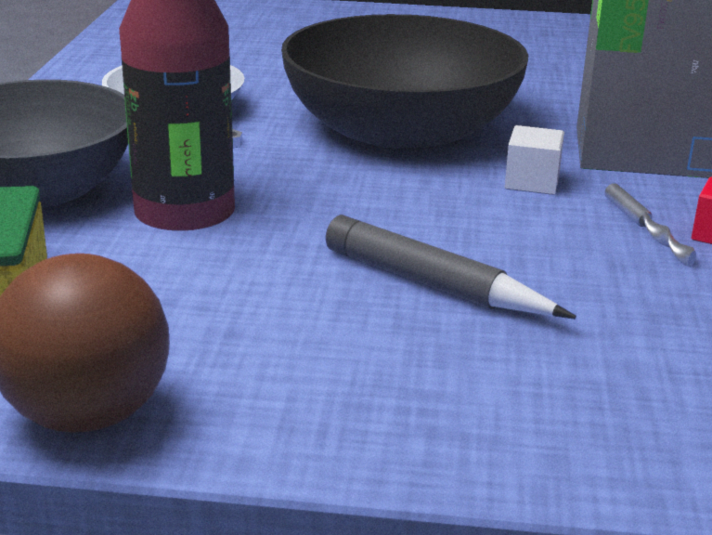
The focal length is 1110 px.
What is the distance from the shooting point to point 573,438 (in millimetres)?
427

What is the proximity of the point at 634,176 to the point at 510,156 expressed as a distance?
8.3 cm

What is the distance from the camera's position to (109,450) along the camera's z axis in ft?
1.36

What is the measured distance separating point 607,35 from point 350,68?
0.617 ft

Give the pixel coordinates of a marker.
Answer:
(435,267)

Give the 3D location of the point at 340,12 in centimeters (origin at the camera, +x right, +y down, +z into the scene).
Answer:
(-1.3, -21.2, 92.5)

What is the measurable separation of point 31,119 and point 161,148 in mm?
130

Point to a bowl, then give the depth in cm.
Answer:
(404, 66), 74.4 cm

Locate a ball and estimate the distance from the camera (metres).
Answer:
(77, 343), 0.385 metres

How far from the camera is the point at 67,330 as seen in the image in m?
0.39

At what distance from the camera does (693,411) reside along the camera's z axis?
444 millimetres

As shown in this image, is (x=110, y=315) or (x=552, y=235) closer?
(x=110, y=315)

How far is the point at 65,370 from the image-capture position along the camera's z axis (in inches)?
15.17

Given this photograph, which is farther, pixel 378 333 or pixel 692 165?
pixel 692 165

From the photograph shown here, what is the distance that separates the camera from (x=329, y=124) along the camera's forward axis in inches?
25.99

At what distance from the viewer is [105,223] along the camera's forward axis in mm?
578

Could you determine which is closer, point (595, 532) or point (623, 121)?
point (595, 532)

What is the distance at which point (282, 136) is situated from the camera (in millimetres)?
687

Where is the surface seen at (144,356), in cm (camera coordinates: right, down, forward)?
(-7.6, 3.2, 40.0)

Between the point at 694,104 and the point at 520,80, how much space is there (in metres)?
0.10
